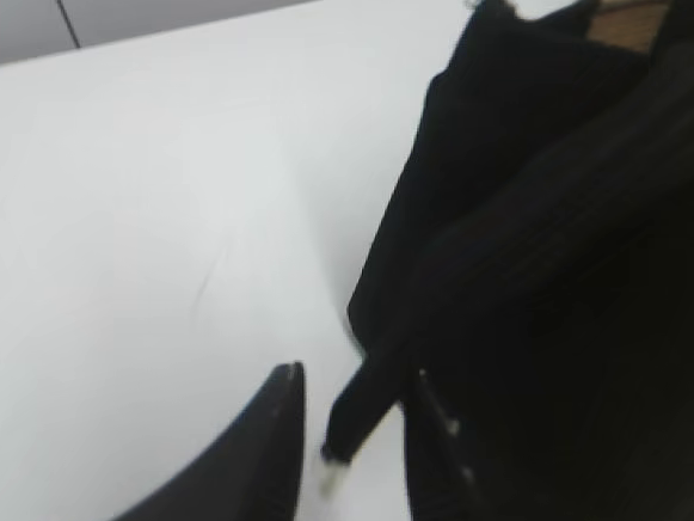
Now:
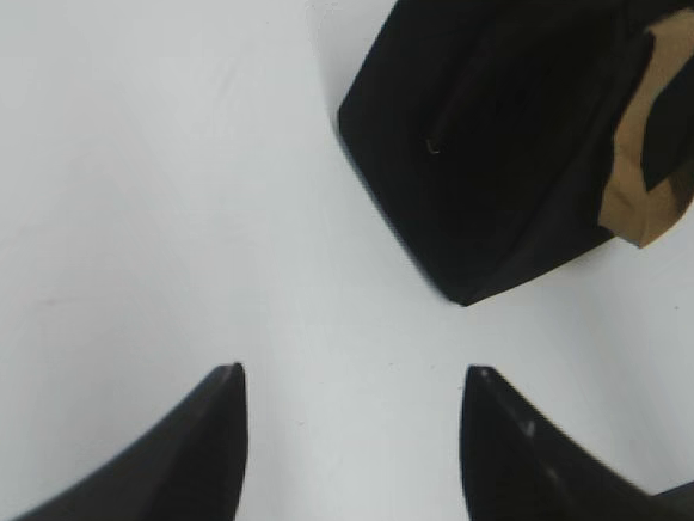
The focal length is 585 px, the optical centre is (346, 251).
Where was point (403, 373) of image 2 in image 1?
out of view
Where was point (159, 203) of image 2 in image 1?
[24, 506]
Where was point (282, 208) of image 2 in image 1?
hidden
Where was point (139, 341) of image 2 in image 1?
out of view
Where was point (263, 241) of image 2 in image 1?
out of view
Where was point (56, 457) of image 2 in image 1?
out of view
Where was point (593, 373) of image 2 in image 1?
out of view
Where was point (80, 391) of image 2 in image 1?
out of view
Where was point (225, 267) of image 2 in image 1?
out of view
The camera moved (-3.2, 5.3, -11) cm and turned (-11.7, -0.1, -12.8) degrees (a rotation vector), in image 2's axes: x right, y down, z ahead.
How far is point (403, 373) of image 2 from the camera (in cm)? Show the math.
In image 1: out of view, so can't triangulate
Depth ~ 34.7 cm
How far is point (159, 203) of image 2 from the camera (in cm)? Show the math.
In image 1: (24, 506)
Lens distortion: small
With the camera's turn undone = (24, 506) rotated by (11.7, 0.1, 12.8) degrees = (9, 303)
Parallax in x = 9 - 159 = -150 px
Pixels from centre = 9 - 346 = -337 px
Depth = (focal length * move right - pixels from centre * move ahead) / parallax = (585 * (-3.2) - (-337) * (-11)) / (-150) = (-1872 - 3707) / (-150) = -5579 / (-150) = 37.2 cm
